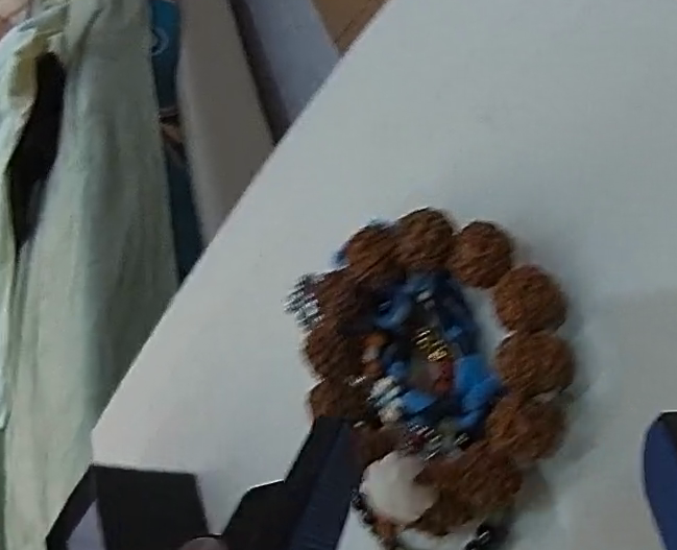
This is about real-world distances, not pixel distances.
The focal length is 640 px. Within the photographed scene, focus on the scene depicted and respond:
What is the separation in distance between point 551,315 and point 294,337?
0.13 meters

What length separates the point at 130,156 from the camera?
29.31 inches

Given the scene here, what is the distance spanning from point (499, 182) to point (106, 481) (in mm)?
224

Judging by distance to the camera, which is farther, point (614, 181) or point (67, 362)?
point (67, 362)

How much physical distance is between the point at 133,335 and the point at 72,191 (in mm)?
219

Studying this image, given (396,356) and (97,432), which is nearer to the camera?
(396,356)

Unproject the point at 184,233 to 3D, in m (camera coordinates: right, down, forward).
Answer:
(-0.188, -0.049, 0.760)

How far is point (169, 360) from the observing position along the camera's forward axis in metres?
0.36

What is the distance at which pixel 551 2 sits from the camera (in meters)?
0.20

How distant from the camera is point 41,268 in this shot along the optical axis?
27.71 inches

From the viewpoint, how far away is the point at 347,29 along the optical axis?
1.13m

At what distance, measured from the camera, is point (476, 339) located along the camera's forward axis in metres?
0.18

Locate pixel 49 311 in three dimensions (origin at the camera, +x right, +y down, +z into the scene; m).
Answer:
(-0.309, 0.038, 0.631)

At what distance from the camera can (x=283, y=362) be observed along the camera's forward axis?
27.6cm

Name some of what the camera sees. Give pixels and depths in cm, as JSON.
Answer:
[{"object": "brown beads", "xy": [535, 300], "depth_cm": 16.4}]

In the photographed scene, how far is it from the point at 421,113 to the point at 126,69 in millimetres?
762

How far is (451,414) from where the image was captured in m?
0.18

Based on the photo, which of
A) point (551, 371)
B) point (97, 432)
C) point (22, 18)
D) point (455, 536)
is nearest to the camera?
point (551, 371)
